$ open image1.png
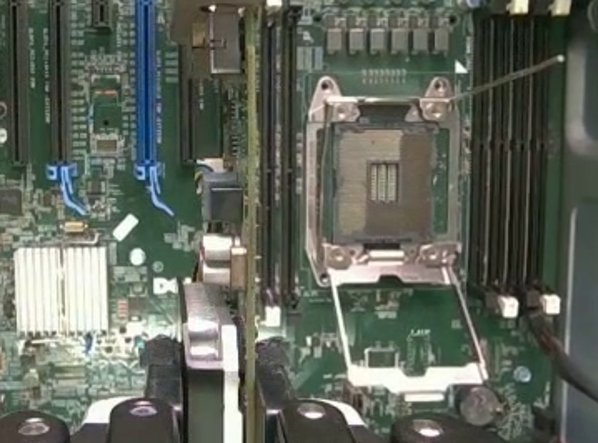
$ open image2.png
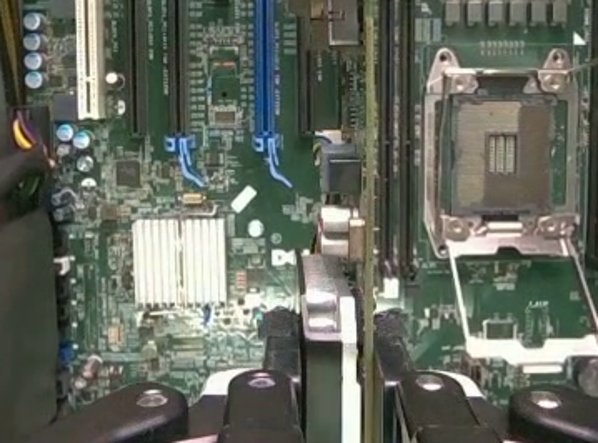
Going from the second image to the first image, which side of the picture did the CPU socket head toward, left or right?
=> Left
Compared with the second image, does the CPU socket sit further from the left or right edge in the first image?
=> Right
